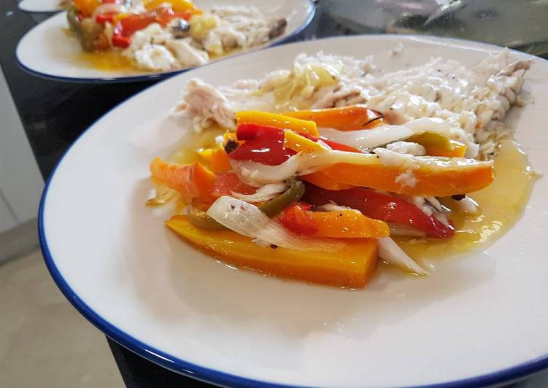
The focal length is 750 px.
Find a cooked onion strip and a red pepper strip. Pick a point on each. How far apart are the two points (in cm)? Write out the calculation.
Cooked onion strip: at (264, 226), depth ≈ 29.4 cm
Red pepper strip: at (380, 208), depth ≈ 29.8 cm
Gap across the image ≈ 4.6 cm
Depth gap = 29.8 − 29.4 = 0.4 cm
Total distance = √(gap across the image² + depth gap²) = √(4.6² + 0.4²) = 4.6 cm
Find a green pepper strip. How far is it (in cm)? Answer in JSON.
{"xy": [264, 207], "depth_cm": 29.8}
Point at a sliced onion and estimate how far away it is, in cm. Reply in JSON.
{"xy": [295, 165], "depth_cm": 30.1}
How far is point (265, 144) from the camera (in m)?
0.313
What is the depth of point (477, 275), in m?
0.274
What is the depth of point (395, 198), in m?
0.300
